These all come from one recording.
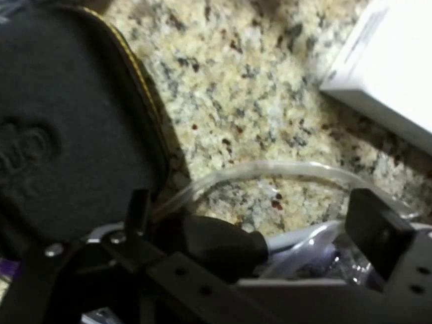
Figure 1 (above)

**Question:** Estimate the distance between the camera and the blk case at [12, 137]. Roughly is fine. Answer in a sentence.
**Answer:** I'd say 14 centimeters.

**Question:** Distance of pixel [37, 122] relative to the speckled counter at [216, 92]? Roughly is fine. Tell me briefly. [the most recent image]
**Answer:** ~10 centimeters

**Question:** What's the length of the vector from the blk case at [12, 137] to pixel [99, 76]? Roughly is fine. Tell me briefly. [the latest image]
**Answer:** Looks like 4 centimeters.

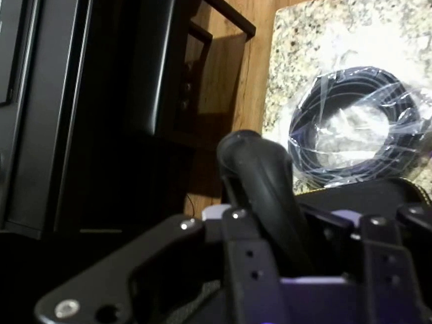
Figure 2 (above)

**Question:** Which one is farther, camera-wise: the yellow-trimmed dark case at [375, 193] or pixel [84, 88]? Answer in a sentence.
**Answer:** It's pixel [84, 88].

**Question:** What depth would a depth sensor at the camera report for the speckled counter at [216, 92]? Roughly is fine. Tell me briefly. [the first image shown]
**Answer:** 21 centimeters, roughly.

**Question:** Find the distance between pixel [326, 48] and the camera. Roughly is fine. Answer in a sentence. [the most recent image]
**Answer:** It's about 45 centimeters away.

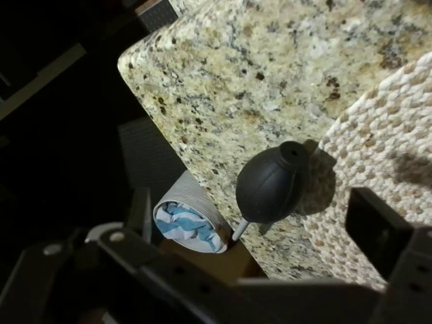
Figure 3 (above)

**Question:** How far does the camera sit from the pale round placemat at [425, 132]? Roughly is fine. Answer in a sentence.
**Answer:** The camera is 24 centimeters from the pale round placemat at [425, 132].

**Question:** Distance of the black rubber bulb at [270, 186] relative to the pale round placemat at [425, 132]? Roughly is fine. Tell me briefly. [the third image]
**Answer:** Just about 10 centimeters.

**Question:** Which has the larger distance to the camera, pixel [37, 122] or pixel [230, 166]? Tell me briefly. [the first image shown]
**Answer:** Pixel [230, 166], I'd say.

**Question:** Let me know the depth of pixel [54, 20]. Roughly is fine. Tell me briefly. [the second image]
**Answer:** 112 centimeters, roughly.

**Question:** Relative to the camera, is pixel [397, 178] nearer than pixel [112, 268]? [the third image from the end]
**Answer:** No.

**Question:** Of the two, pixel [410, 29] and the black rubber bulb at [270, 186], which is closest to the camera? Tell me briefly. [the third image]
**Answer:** Looks like pixel [410, 29].

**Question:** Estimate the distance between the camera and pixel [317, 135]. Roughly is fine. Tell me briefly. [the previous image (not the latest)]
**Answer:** 43 centimeters from the camera.

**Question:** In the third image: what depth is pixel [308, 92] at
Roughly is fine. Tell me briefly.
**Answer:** Maybe 26 centimeters.

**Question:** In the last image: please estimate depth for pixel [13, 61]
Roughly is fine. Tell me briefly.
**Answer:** Around 97 centimeters.

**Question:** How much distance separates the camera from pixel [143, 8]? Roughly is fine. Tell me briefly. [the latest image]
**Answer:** Looks like 151 centimeters.

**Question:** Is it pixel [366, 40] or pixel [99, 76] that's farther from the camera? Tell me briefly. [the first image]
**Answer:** Farther: pixel [366, 40]

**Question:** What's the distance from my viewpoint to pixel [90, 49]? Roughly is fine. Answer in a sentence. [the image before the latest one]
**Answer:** Pixel [90, 49] sits about 109 centimeters away.

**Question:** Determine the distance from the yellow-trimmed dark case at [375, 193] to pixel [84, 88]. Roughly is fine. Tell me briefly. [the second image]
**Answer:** Around 96 centimeters.

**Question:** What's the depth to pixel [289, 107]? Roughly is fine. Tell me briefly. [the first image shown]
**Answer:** Roughly 22 centimeters from the viewpoint.

